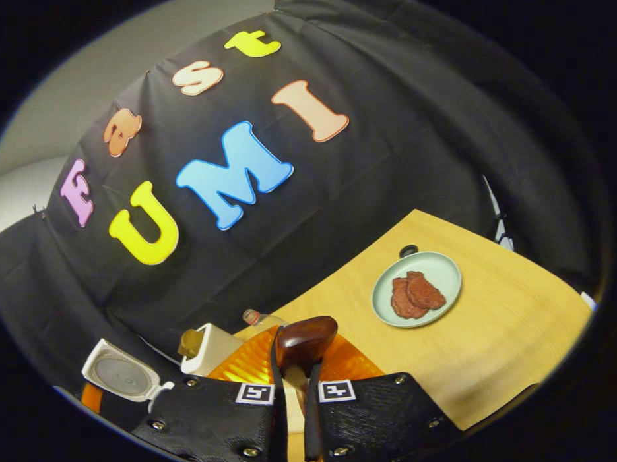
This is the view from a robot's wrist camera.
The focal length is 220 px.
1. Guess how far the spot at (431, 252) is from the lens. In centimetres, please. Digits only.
41.9
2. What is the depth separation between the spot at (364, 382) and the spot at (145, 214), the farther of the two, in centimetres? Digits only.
63.1
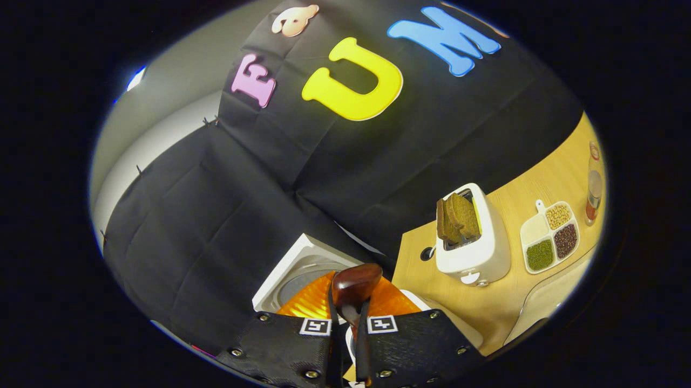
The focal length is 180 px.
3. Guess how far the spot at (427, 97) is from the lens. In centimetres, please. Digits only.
43.0
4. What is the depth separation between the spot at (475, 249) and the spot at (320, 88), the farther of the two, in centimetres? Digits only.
27.8
